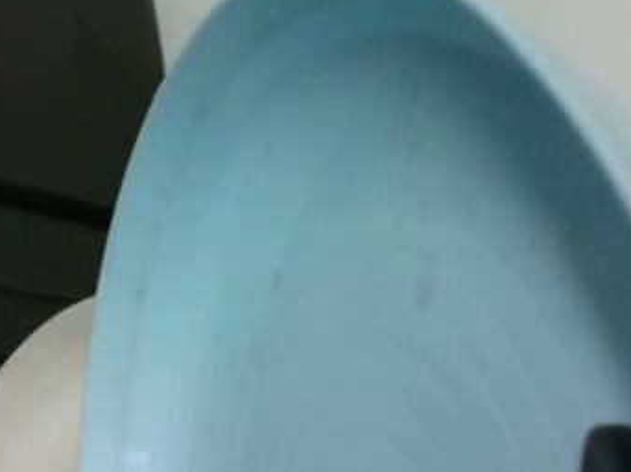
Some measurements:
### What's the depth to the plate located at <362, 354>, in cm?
roughly 21.1 cm

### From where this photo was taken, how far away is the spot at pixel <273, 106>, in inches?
roughly 8.6 in

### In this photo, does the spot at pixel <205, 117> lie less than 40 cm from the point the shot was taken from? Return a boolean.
true

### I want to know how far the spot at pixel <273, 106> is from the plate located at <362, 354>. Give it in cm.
roughly 5.1 cm

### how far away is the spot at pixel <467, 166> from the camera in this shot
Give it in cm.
roughly 18.0 cm

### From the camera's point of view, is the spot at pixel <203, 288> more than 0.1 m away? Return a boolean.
true

